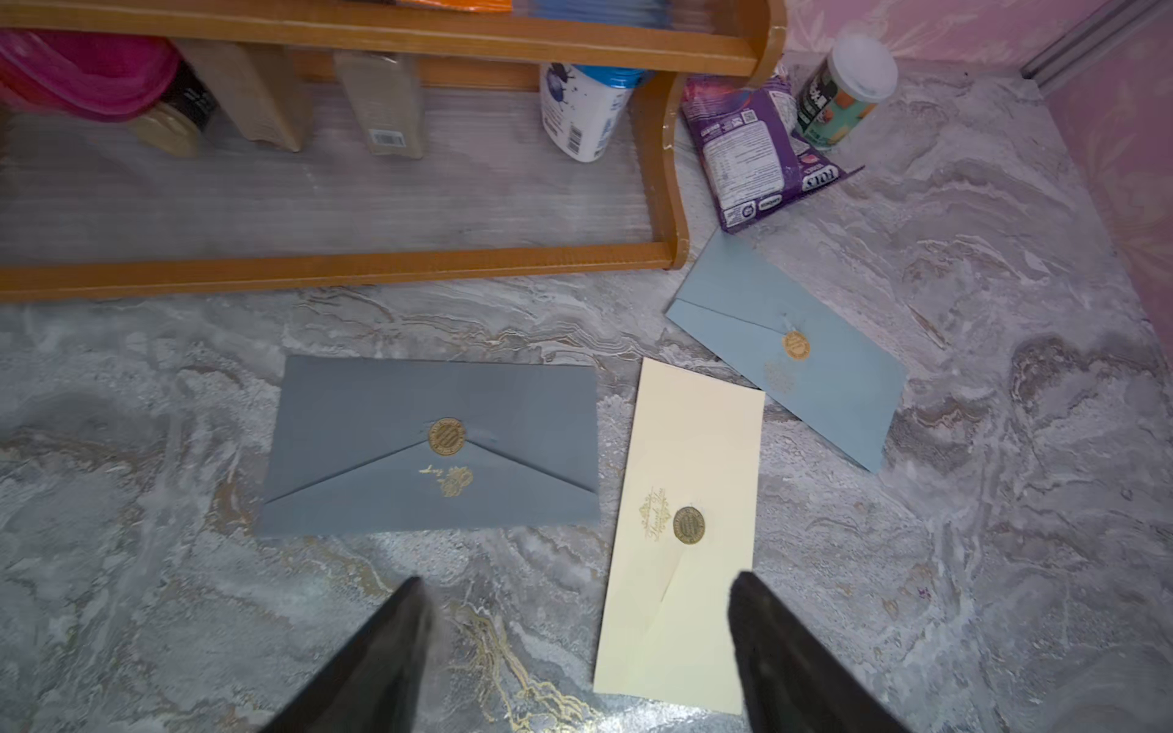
Operator: A tight bounding box around the grey envelope must grow to also include the gold seal. Which side edge has to be pushed outward, the left or right one?
Robot: Right
Operator: If a box is put right beside the gold seal on its right-hand side in the picture, is it horizontally closer to the grey envelope than the gold seal is?
Robot: No
Operator: Using clock directions with 12 straight ahead, is the white-lidded cup nearer 3 o'clock or 9 o'clock for someone behind the camera facing the same way?
Robot: 3 o'clock
